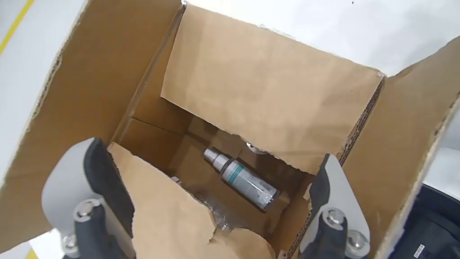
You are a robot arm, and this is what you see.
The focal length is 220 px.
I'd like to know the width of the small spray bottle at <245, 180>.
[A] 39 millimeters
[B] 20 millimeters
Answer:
[A] 39 millimeters
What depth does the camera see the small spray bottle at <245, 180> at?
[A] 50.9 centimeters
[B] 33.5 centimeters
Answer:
[B] 33.5 centimeters
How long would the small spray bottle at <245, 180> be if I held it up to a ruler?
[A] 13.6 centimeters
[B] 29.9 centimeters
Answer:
[A] 13.6 centimeters
